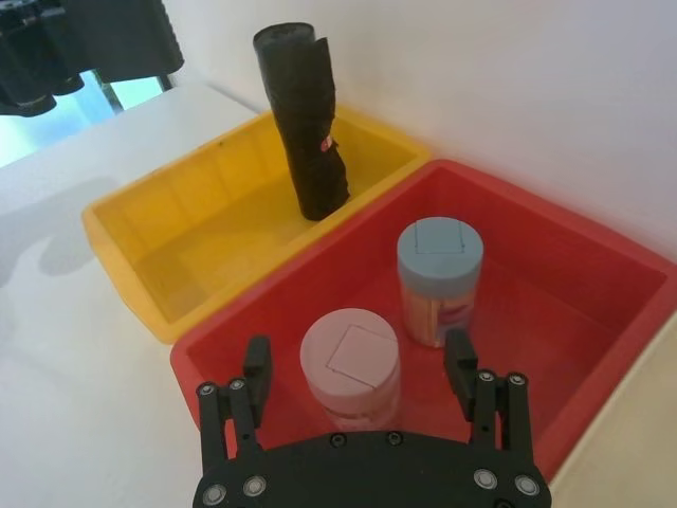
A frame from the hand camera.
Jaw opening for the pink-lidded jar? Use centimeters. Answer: 4.7 centimeters
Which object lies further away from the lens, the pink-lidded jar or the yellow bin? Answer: The yellow bin
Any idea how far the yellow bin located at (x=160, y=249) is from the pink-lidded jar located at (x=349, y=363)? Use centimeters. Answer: 26.8 centimeters
